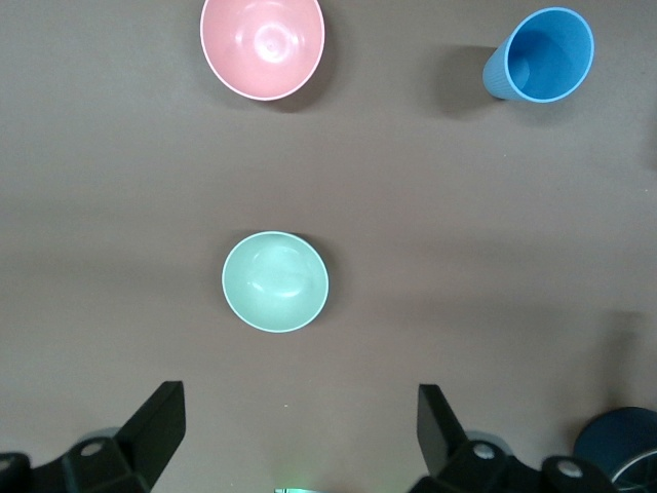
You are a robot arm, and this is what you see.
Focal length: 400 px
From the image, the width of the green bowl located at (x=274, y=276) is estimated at 14.0 cm.
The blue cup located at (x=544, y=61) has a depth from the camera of 44.3 cm.
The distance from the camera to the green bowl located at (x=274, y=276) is 55.8 cm.
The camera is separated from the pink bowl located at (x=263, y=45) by 47.5 cm.
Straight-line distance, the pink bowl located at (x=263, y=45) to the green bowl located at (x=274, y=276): 29.5 cm.
